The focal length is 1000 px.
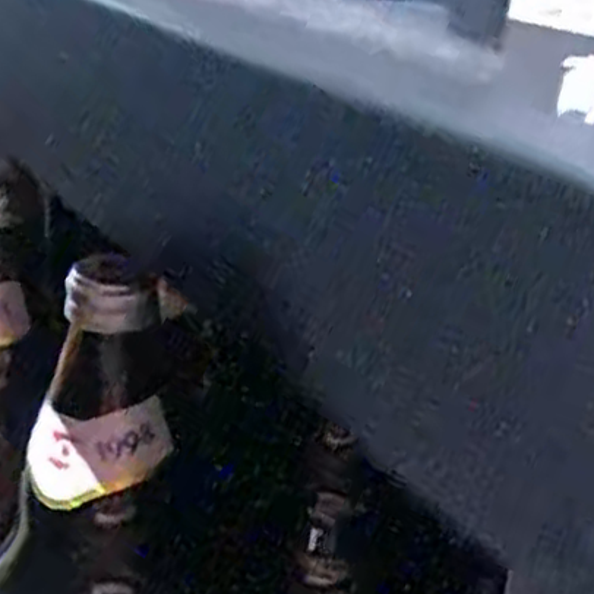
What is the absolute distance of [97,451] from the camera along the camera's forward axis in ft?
1.016

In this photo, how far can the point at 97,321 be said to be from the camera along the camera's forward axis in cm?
29.9

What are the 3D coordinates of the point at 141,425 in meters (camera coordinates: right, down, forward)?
(-0.048, 0.039, 0.313)

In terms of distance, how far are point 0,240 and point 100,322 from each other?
0.101 m

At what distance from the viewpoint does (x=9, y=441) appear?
0.407 metres

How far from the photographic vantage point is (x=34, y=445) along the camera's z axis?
1.038 ft

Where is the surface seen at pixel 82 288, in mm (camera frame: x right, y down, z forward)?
(-64, -2, 300)

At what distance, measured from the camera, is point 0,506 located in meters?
0.416

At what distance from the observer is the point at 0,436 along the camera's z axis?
407 millimetres

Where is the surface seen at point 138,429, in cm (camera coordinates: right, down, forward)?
(-4.9, 4.1, 31.3)

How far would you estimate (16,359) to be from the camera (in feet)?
1.295

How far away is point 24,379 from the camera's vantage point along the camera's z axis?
39.6 cm

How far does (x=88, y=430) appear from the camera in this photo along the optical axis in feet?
1.023
